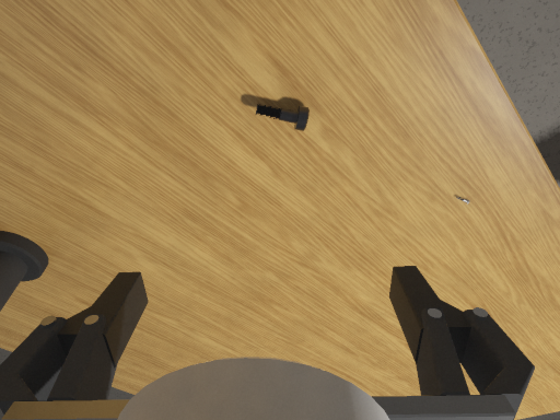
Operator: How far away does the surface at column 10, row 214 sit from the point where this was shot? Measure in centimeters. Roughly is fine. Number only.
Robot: 47
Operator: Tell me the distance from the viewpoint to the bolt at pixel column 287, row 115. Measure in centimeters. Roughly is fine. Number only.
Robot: 34
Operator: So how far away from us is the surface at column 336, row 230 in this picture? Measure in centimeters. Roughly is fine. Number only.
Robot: 47
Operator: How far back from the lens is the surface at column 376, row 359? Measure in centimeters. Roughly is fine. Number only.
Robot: 70
